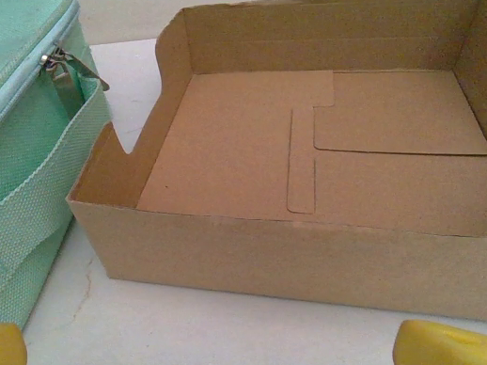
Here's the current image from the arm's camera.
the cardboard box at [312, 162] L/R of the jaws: right
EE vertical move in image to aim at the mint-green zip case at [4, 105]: up
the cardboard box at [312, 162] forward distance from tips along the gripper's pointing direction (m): 0.147
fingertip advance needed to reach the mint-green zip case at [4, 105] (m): 0.089
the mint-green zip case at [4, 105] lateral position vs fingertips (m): left by 0.086
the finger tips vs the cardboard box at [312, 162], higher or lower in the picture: lower
